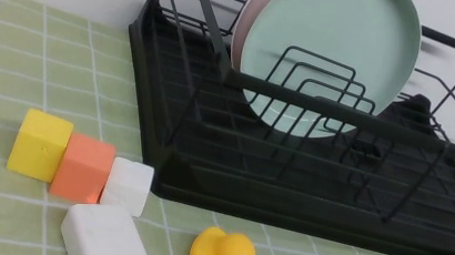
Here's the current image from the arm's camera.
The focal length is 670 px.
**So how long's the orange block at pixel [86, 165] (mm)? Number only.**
48

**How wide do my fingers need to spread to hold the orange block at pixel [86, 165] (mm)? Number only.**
34

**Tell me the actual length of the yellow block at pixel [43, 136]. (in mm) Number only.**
48

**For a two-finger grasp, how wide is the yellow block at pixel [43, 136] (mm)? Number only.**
35

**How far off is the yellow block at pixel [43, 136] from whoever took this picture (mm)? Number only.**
493

